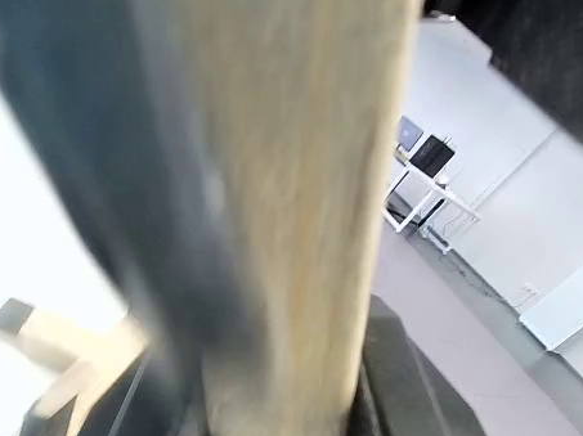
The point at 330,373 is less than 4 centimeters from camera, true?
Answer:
No.
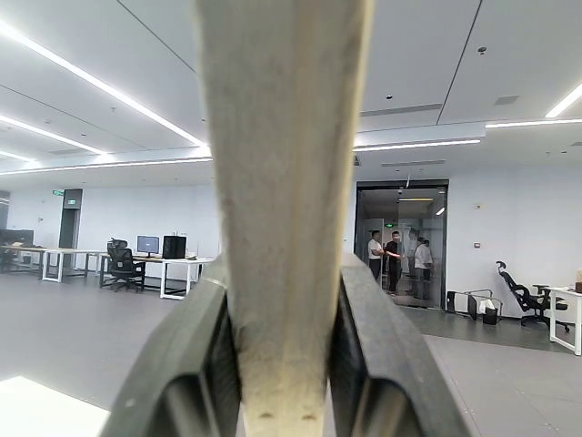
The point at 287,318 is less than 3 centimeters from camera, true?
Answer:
No.
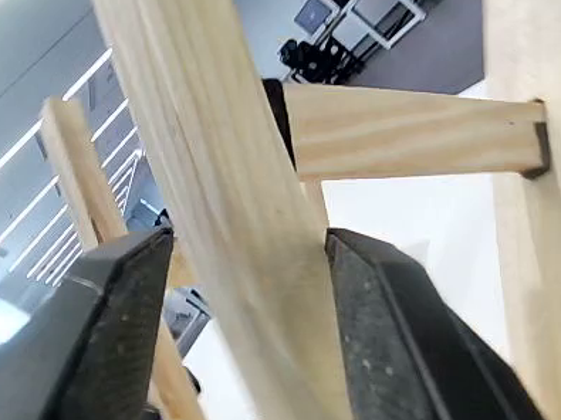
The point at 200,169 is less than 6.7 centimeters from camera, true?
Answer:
No.
